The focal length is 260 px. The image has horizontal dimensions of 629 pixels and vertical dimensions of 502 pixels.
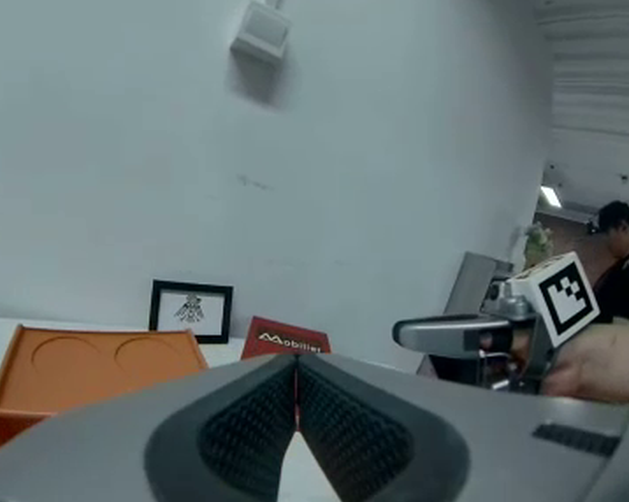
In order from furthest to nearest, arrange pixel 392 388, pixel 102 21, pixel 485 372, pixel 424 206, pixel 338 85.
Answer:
1. pixel 424 206
2. pixel 338 85
3. pixel 102 21
4. pixel 485 372
5. pixel 392 388

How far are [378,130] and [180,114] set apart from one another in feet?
1.476

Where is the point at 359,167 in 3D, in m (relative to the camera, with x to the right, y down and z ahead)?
(0.107, -0.194, 0.601)

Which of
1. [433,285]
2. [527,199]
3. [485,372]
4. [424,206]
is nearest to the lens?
[485,372]

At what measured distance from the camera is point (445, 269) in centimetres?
97.8

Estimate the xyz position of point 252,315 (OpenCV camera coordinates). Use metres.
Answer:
(-0.134, 0.142, 0.566)

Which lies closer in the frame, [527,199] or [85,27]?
[85,27]

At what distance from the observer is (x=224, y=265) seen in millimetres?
496

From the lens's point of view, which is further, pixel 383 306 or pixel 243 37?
pixel 383 306

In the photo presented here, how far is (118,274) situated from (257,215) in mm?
278

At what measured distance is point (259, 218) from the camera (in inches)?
19.89

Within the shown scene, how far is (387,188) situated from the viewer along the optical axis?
26.45 inches

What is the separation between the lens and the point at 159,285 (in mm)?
425

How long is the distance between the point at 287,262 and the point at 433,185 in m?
0.527

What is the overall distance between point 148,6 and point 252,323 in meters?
0.619

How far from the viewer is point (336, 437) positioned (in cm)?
8.3

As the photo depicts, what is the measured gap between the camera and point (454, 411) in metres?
0.064

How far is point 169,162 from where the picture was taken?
0.383 metres

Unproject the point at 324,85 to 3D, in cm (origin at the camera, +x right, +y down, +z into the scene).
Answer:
(2.6, -34.2, 48.7)

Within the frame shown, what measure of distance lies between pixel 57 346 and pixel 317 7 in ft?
2.398

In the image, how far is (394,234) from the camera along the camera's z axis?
2.436 ft

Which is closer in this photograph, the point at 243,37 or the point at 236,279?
the point at 243,37

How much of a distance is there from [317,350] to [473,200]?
2.819 ft
